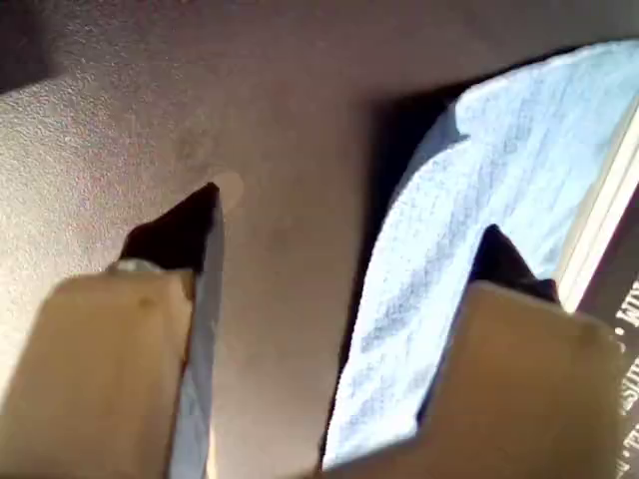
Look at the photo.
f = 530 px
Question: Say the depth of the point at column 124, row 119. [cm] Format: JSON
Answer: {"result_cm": 9.1}

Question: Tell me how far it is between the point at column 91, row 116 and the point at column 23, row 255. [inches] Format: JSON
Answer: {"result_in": 1.1}

